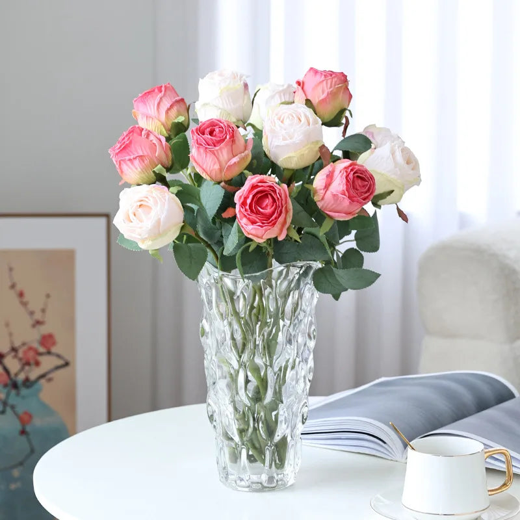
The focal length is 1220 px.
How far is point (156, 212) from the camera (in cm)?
127.8
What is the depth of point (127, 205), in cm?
129.5
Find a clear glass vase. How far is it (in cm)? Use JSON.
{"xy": [259, 369], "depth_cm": 136.9}
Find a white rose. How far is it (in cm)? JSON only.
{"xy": [149, 216], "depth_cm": 128.0}
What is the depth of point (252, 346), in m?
1.37
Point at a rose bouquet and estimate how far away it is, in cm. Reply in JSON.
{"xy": [259, 237], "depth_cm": 125.3}
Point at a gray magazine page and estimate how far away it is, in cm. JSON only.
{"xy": [406, 405], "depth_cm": 158.3}
